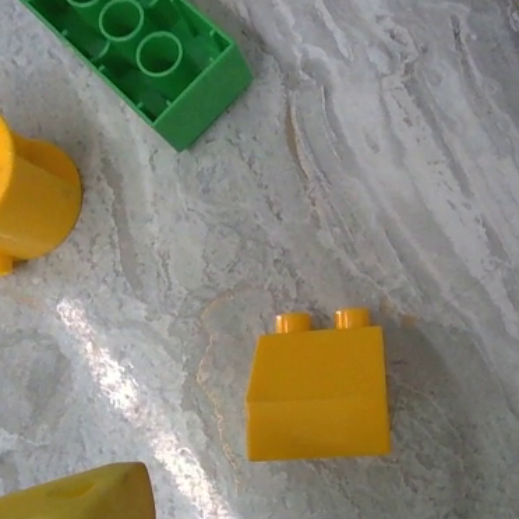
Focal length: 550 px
1. If the image is rotated 180 degrees, which side of the small green brick at pixel (159, 53) does the orange lego at pixel (317, 392) end up on: left or right? Return JSON.
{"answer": "left"}
2. Does moving the small green brick at pixel (159, 53) leftward, as the camera sees it, eat into the gap between it and the orange lego at pixel (317, 392)? Return JSON.
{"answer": "no"}
